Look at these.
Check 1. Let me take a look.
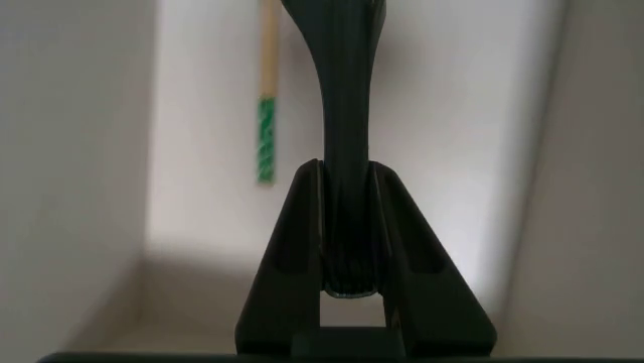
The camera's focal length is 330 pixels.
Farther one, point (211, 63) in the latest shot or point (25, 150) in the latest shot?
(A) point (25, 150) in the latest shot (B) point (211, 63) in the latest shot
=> (B) point (211, 63) in the latest shot
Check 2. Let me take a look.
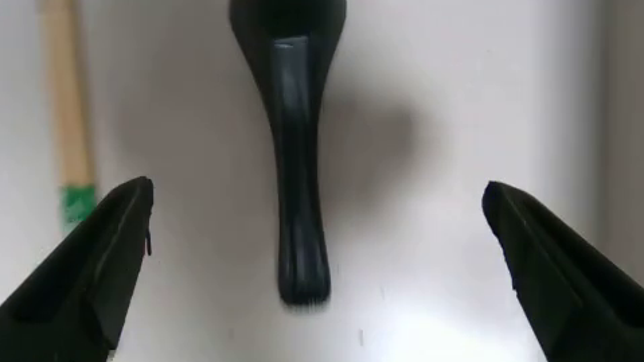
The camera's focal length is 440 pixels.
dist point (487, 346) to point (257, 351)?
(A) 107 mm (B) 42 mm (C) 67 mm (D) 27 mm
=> (A) 107 mm
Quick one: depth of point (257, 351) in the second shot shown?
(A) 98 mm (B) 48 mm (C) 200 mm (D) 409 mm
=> (C) 200 mm
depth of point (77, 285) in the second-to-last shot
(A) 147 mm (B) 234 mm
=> (B) 234 mm
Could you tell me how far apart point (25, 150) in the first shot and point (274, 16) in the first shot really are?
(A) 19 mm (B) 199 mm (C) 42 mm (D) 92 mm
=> (B) 199 mm
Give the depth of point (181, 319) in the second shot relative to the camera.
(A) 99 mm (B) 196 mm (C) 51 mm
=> (B) 196 mm
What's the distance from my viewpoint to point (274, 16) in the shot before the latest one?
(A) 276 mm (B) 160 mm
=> (A) 276 mm
